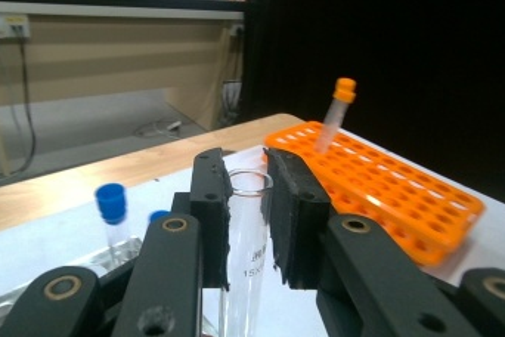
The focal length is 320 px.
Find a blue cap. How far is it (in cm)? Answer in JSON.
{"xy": [111, 192], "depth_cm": 17.2}
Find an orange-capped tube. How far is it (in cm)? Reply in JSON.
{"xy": [344, 95], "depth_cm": 38.0}
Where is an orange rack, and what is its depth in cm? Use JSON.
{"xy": [427, 212], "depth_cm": 33.9}
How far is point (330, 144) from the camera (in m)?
0.410
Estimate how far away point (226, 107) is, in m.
1.919
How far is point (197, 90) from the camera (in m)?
1.990
